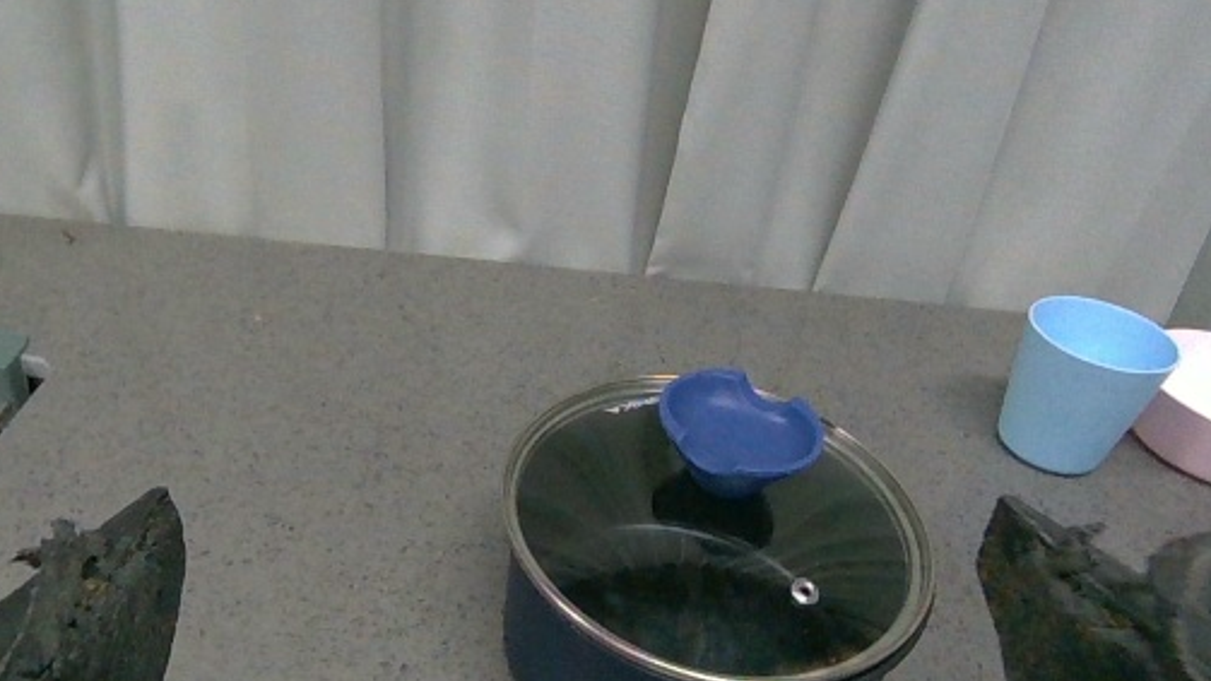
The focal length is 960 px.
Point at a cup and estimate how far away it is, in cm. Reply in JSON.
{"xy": [1091, 364], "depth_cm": 51.1}
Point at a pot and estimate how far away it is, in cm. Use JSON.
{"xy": [754, 634], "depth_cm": 33.4}
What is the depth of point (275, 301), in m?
0.66
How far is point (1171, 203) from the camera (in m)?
0.65
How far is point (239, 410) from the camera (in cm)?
56.2
